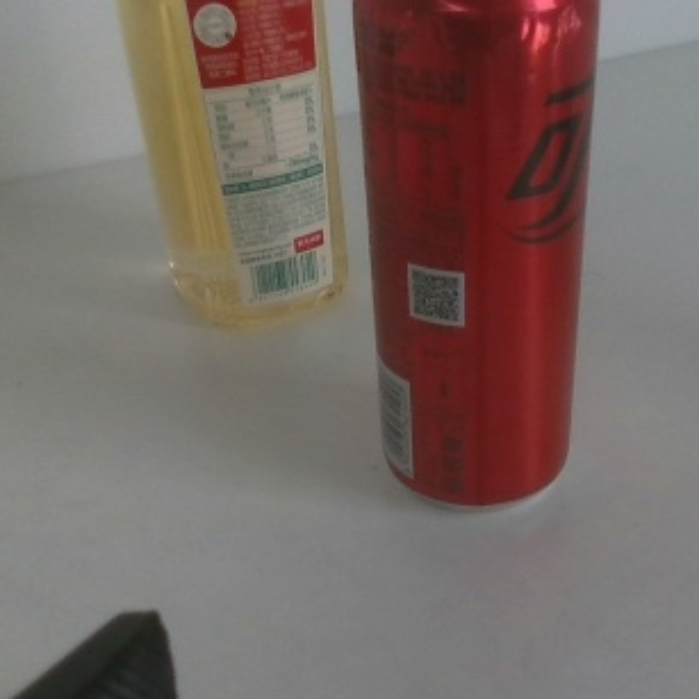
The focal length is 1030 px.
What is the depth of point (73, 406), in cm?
34.4
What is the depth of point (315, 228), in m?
0.37
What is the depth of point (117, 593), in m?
0.27
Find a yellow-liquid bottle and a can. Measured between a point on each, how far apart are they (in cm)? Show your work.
Yellow-liquid bottle: at (228, 58), depth ≈ 31.7 cm
Can: at (477, 67), depth ≈ 21.5 cm
Difference in the image plane ≈ 8.4 cm
Depth difference = 31.7 - 21.5 = 10.2 cm
Straight-line distance = √(difference in the image plane² + depth difference²) = √(8.4² + 10.2²) = 13.2 cm
